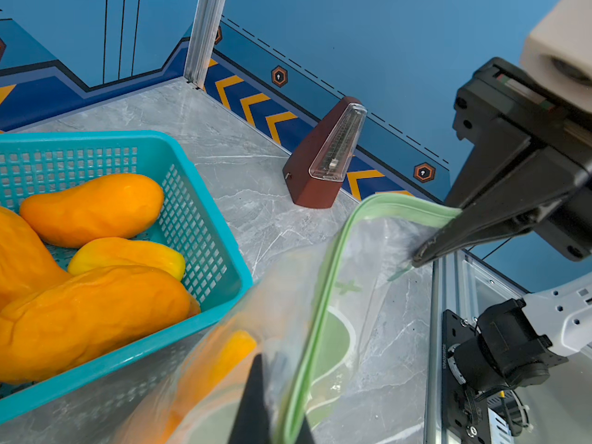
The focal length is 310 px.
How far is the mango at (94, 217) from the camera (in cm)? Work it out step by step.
True size ≈ 6.5 cm
Edges: (87, 182), (98, 238)
Size in pixels = √((98 − 87)² + (238 − 182)²) = 57 px
Depth = focal length × true size / size in pixels = 310 × 6.5 / 57 = 35.4 cm
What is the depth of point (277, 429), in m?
0.066
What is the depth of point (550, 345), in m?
0.381
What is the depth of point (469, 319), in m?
0.585
